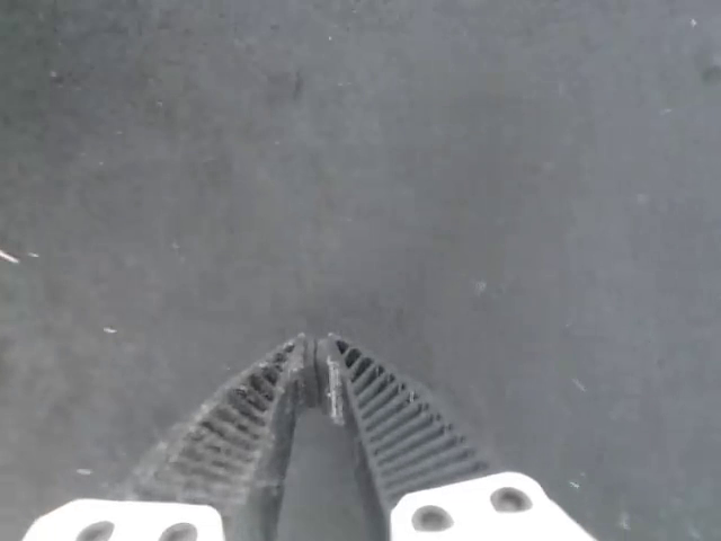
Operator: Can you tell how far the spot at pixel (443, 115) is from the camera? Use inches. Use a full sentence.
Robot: From the viewpoint of this photo, the spot at pixel (443, 115) is 6.7 inches away.
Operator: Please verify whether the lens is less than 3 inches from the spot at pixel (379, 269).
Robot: No
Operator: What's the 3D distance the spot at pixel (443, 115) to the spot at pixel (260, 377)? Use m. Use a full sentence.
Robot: The distance separating the spot at pixel (443, 115) and the spot at pixel (260, 377) is roughly 0.107 meters.
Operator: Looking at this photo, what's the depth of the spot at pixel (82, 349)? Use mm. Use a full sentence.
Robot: The distance between the lens and the spot at pixel (82, 349) is 130 millimeters.
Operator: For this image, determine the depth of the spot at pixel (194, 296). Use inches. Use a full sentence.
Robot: Along the camera's viewing axis, the spot at pixel (194, 296) is 5.5 inches out.
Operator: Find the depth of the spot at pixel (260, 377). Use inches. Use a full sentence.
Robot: Measured from the camera, the spot at pixel (260, 377) is 4.3 inches away.
